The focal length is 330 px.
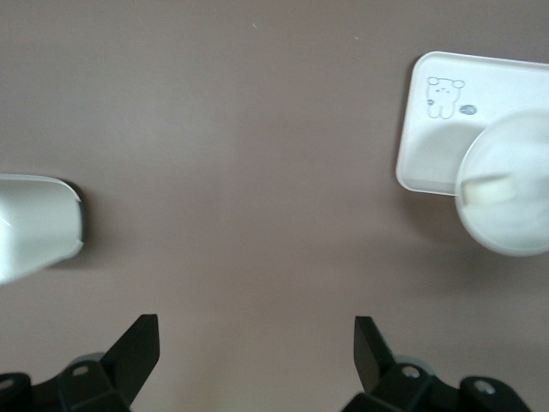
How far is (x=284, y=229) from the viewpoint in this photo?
22.54 inches

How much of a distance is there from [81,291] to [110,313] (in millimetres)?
65

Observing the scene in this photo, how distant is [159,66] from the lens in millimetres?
531

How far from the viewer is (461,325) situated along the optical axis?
599mm

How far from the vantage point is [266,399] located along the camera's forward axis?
62.5cm

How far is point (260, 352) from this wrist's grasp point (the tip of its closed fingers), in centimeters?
48.9

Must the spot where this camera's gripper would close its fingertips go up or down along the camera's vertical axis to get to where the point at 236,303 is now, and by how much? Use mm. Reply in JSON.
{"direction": "down", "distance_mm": 105}

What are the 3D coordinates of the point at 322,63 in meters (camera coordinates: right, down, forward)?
(0.072, -0.233, 0.529)

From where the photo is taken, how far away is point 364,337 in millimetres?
130

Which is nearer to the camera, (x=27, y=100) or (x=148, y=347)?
(x=148, y=347)

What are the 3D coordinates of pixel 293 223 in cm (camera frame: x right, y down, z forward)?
(2.8, 2.4, 57.1)

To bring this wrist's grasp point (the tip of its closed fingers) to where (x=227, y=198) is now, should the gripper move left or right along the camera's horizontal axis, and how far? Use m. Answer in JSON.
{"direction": "left", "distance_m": 0.073}

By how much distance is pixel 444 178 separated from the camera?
1.820ft

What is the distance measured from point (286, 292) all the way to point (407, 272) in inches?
8.51

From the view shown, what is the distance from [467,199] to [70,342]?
0.753 metres

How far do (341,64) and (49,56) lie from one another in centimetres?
47.0

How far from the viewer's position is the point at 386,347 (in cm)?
12.1

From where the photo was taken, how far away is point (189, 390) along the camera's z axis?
0.623 metres

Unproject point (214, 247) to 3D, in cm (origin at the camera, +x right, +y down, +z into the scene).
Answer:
(-10.8, 6.6, 57.8)

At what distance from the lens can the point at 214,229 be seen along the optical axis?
573mm

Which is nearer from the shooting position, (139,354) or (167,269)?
(139,354)

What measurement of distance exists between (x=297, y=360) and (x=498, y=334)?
0.371 metres

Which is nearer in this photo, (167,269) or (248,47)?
(248,47)

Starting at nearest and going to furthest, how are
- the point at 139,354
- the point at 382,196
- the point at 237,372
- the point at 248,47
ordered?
the point at 139,354
the point at 248,47
the point at 382,196
the point at 237,372

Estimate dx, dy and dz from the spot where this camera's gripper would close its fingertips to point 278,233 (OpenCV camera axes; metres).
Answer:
(0.012, -0.022, 0.410)

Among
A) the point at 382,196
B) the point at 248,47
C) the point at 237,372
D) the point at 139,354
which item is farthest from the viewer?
the point at 237,372

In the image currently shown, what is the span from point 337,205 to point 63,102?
0.484 m
